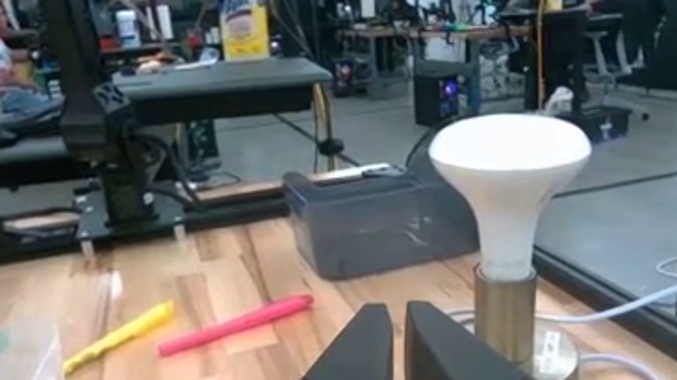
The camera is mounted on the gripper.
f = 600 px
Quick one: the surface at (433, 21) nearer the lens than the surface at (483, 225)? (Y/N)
N
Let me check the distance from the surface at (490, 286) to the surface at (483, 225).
4.2 cm
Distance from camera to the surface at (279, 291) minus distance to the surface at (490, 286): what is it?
18.2 cm
